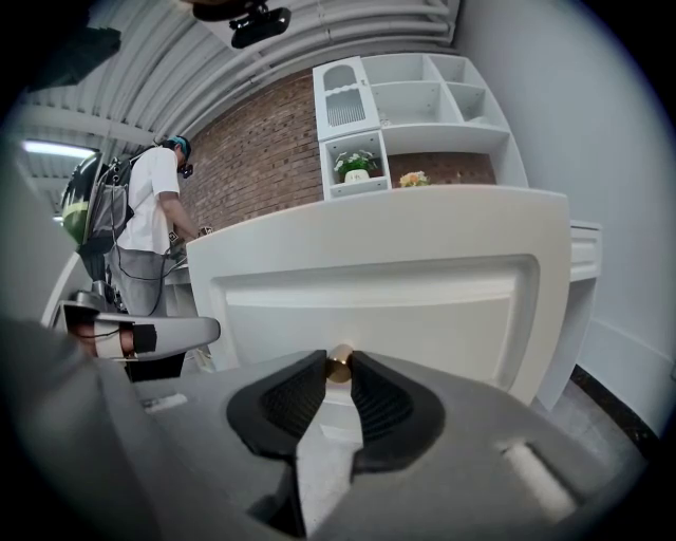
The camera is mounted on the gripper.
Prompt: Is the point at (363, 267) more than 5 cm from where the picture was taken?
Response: yes

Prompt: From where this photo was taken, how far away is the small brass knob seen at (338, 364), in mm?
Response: The depth is 99 mm.

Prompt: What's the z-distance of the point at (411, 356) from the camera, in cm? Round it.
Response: Depth: 10 cm.

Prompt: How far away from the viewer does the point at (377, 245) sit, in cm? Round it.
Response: I'd estimate 10 cm.

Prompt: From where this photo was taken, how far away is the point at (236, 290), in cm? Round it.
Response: Maybe 13 cm.

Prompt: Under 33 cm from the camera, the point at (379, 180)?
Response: no

